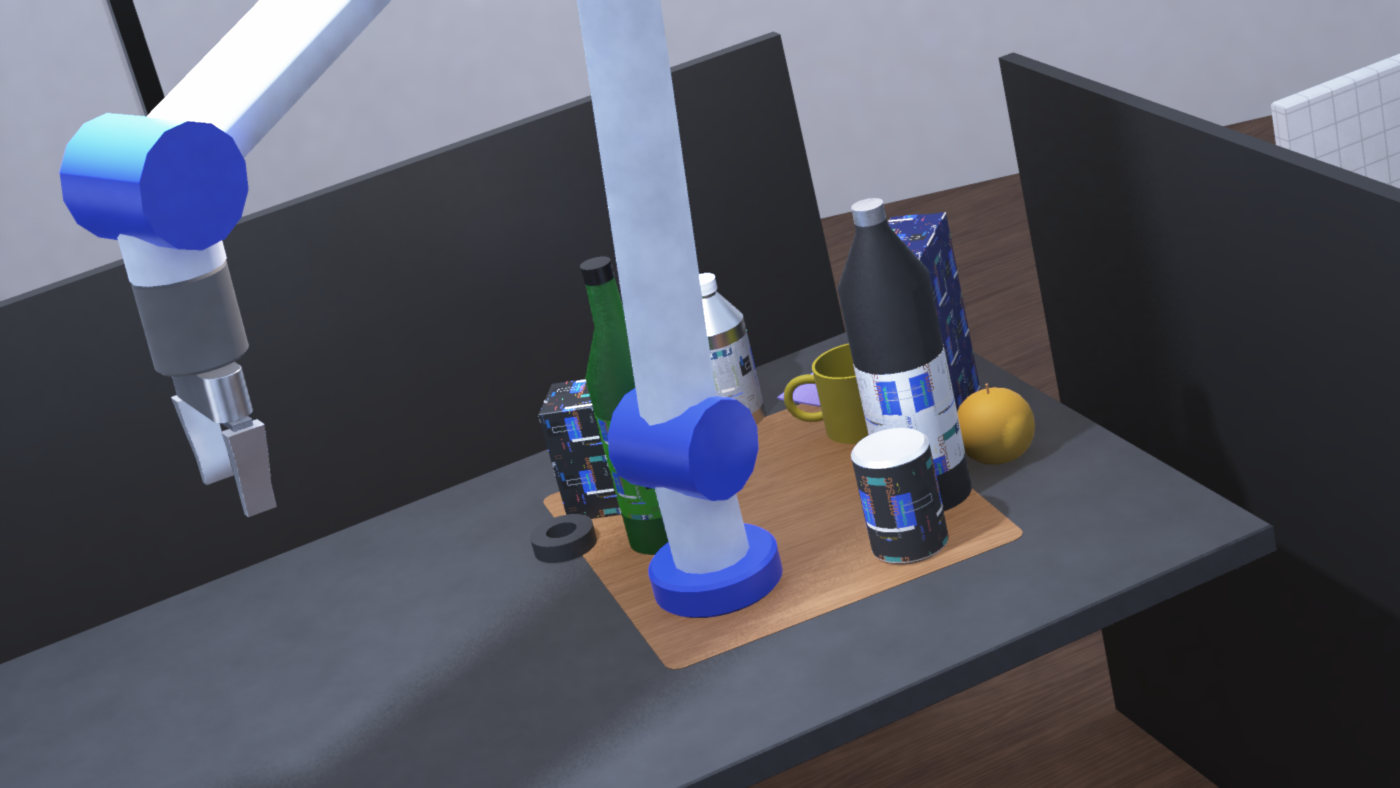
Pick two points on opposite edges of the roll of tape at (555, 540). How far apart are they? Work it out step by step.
True size ~ 6.3 cm
Edges: (533, 548), (593, 528)
Apparent size = sqrt((593 - 533)**2 + (548 - 528)**2) = 63 px
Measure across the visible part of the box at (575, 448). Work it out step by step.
True size ~ 14.3 cm
Edges: (558, 383), (594, 518)
Apparent size = sqrt((594 - 558)**2 + (518 - 383)**2) = 140 px
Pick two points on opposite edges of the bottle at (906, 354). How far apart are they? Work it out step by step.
True size ~ 8.5 cm
Edges: (854, 365), (943, 347)
Apparent size = sqrt((943 - 854)**2 + (365 - 347)**2) = 91 px
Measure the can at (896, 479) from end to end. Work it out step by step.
True size ~ 12.6 cm
Edges: (886, 430), (914, 562)
Apparent size = sqrt((914 - 886)**2 + (562 - 430)**2) = 135 px
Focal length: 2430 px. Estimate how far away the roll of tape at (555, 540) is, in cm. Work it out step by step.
Depth = focal length * true size / apparent size = 2430 * 6.3 / 63 = 243.0 cm
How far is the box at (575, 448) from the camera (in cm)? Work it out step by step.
Depth = focal length * true size / apparent size = 2430 * 14.3 / 140 = 248.2 cm
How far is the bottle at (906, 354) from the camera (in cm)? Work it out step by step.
Depth = focal length * true size / apparent size = 2430 * 8.5 / 91 = 227.0 cm
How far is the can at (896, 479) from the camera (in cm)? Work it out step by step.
Depth = focal length * true size / apparent size = 2430 * 12.6 / 135 = 226.8 cm
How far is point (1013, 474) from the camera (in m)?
2.391
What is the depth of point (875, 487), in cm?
224.3
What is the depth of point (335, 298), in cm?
276.4
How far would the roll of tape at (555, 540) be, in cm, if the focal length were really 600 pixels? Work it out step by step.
Depth = focal length * true size / apparent size = 600 * 6.3 / 63 = 60.0 cm
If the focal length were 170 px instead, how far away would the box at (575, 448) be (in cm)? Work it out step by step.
Depth = focal length * true size / apparent size = 170 * 14.3 / 140 = 17.4 cm
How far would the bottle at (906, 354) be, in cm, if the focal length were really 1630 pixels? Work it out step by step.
Depth = focal length * true size / apparent size = 1630 * 8.5 / 91 = 152.3 cm
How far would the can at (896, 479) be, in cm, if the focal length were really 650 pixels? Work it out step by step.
Depth = focal length * true size / apparent size = 650 * 12.6 / 135 = 60.7 cm
